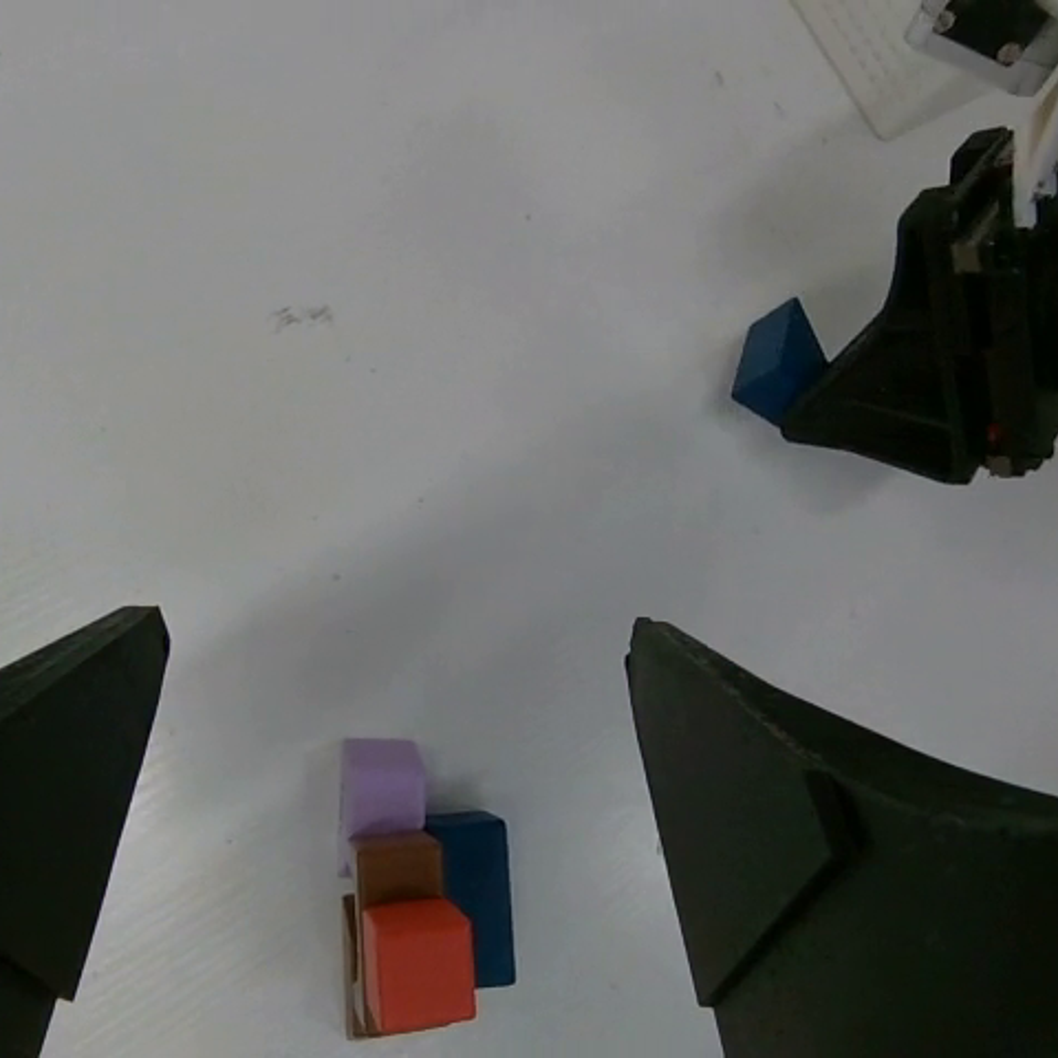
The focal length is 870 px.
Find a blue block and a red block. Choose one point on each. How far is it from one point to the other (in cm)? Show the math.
Blue block: pixel (472, 838), depth ≈ 32.3 cm
Red block: pixel (417, 946), depth ≈ 25.9 cm
Gap across the image ≈ 2.3 cm
Depth gap = 32.3 - 25.9 = 6.4 cm
Total distance = sqrt(gap across the image^2 + depth gap^2) = sqrt(2.3^2 + 6.4^2) = 6.8 cm
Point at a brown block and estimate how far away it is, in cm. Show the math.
Position in the image: (397, 869)
Opposite edges: (355, 876), (443, 865)
Size in the image = sqrt((443 - 355)^2 + (876 - 865)^2) = 89 px
Real size ≈ 3.0 cm
Depth = focal length * real size / size in the image = 870 * 3.0 / 89 = 29.3 cm
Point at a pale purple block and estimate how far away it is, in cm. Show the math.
Position in the image: (384, 770)
Opposite edges: (340, 807), (424, 807)
Size in the image = 424 - 340 = 84 px
Real size ≈ 3.1 cm
Depth = focal length * real size / size in the image = 870 * 3.1 / 84 = 32.1 cm
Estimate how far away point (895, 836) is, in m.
0.065
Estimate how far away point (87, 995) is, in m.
0.311
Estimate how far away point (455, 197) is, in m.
0.403
